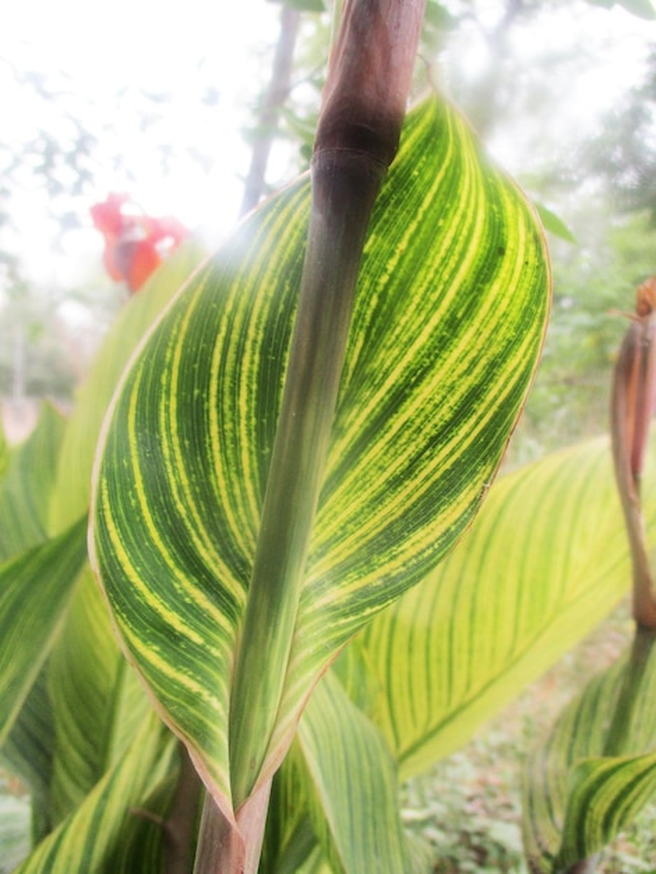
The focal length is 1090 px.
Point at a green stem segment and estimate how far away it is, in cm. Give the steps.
Position in the image: (297, 455)
Edge pixels: (236, 802), (348, 154)
Size in the image = √((348 - 236)² + (802 - 154)²) = 658 px
True size ≈ 19.4 cm
Distance = focal length × true size / size in the image = 1090 × 19.4 / 658 = 32.1 cm
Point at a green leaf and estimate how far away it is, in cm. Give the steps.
Position in the image: (378, 446)
Edge pixels: (150, 686), (490, 166)
Size in the image = √((490 - 150)² + (686 - 166)²) = 621 px
True size ≈ 19.6 cm
Distance = focal length × true size / size in the image = 1090 × 19.6 / 621 = 34.4 cm
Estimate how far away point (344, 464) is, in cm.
36.2
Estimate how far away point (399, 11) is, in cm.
30.0
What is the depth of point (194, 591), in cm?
34.5
